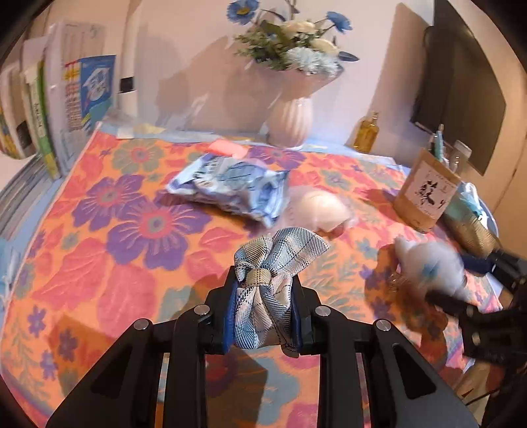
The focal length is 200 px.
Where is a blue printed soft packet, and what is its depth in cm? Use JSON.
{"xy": [231, 188], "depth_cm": 20.0}
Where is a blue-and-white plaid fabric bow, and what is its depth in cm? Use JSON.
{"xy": [275, 260], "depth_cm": 10.9}
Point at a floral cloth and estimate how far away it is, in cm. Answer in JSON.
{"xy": [99, 263], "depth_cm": 13.9}
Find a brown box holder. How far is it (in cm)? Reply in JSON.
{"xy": [427, 194], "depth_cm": 23.6}
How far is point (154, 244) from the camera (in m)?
0.172
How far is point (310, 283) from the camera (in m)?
0.172
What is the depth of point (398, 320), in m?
0.148
